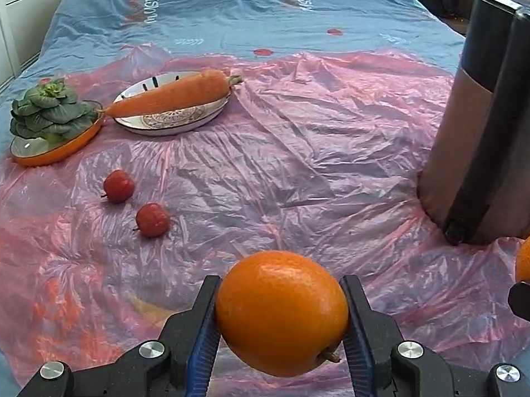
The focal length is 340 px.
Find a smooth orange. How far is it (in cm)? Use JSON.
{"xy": [281, 309], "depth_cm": 9.0}
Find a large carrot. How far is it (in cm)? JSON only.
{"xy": [207, 86], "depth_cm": 48.4}
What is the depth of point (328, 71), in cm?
56.1
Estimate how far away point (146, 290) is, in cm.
27.5
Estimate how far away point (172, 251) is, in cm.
30.4
